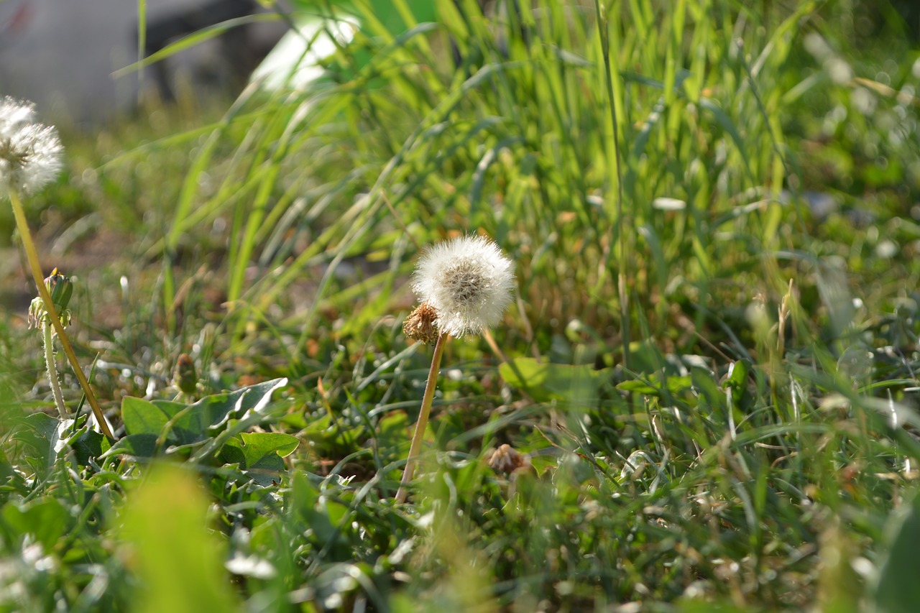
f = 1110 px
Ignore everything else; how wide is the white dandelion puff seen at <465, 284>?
3.8 centimeters
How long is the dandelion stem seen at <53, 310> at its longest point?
10.0 centimeters
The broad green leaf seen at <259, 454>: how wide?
2.0 centimeters
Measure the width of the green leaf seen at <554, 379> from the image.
1.6 centimeters
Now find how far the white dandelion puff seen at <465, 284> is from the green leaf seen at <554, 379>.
10.8 centimeters
